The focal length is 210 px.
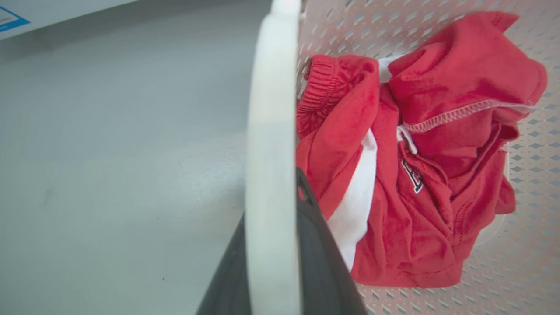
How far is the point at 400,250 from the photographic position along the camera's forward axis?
0.494 ft

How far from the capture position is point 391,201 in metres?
0.15

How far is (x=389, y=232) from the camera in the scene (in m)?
0.15
